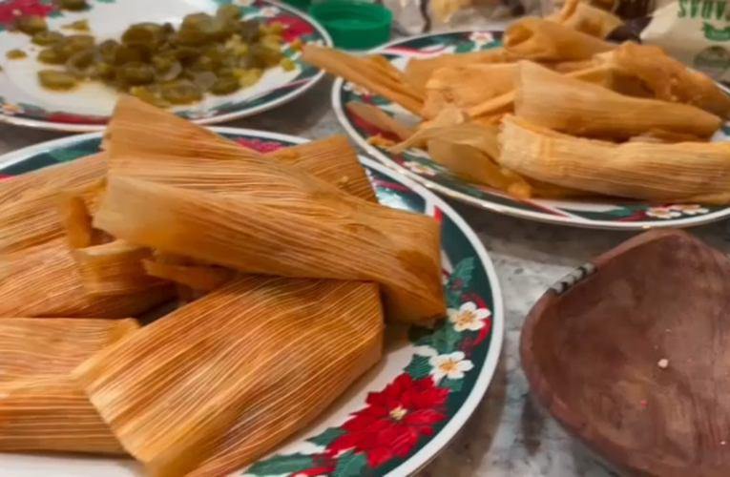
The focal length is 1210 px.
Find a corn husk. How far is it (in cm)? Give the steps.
Position in the image: (283, 239)
Endpoints: (103, 205), (435, 268)
Apparent span = sqrt((435 - 103)^2 + (268 - 205)^2) = 338 px
Physical span: about 14.5 cm
Distance = focal length * physical span / apparent span = 1210 * 14.5 / 338 = 51.9 cm
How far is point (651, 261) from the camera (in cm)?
58.2
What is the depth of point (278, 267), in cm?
51.7
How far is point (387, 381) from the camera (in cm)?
52.7
